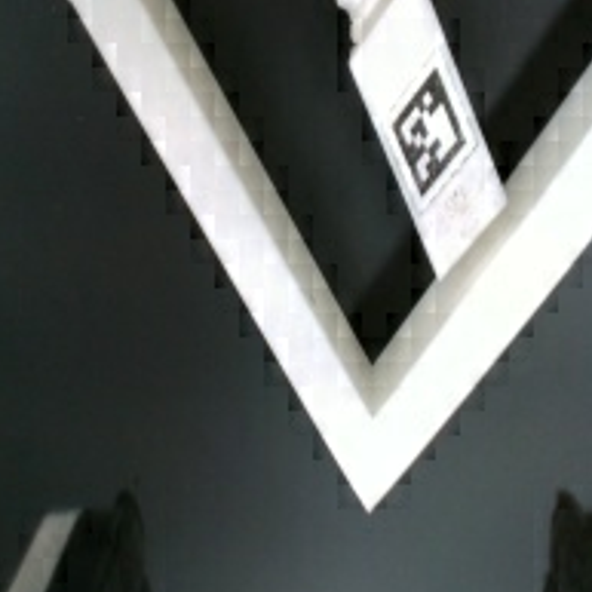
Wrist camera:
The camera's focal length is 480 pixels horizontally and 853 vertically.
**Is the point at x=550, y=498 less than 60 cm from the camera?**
yes

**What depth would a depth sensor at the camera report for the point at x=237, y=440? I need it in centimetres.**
25.1 cm

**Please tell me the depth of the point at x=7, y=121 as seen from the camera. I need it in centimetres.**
23.2 cm

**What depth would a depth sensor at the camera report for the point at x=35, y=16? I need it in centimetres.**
22.0 cm

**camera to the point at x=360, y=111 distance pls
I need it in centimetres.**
20.9 cm

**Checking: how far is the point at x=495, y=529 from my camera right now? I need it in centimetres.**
24.0 cm

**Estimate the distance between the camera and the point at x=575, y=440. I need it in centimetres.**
22.5 cm

